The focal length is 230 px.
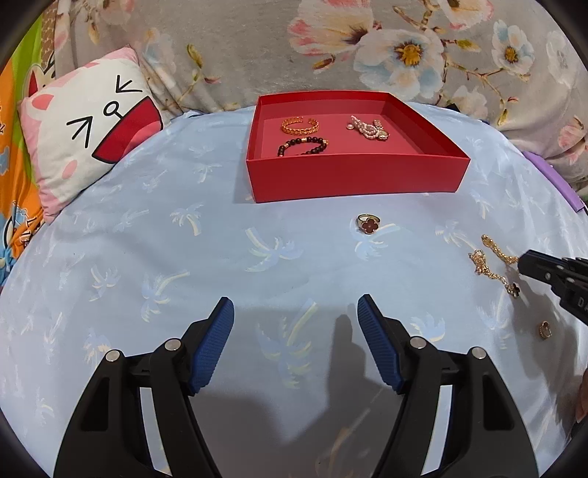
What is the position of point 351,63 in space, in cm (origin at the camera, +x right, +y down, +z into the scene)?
(12.5, -38.3, 37.3)

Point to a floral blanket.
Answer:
(367, 48)

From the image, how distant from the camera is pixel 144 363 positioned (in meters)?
0.064

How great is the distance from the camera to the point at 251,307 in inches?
5.54

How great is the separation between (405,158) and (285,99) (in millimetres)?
258

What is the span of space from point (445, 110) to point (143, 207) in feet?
2.079

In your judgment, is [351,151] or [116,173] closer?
[351,151]

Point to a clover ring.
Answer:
(367, 223)

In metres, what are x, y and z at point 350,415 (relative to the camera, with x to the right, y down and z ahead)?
(0.030, 0.094, 0.090)

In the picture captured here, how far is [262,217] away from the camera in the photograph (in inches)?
7.93

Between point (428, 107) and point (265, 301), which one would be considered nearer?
point (265, 301)

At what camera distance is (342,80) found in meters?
0.412

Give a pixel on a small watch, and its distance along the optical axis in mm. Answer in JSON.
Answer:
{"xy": [368, 128], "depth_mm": 300}

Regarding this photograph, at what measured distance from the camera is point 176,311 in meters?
0.138

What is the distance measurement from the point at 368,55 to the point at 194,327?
1.787ft

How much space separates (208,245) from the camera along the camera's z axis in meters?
0.181

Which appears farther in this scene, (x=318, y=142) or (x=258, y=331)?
(x=318, y=142)

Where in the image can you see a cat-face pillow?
(85,139)

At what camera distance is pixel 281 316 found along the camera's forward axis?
0.136 m

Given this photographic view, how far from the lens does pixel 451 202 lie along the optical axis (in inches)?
8.14

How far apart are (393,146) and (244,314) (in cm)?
29.2

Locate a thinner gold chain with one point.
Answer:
[479, 263]

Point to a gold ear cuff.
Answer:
(543,330)
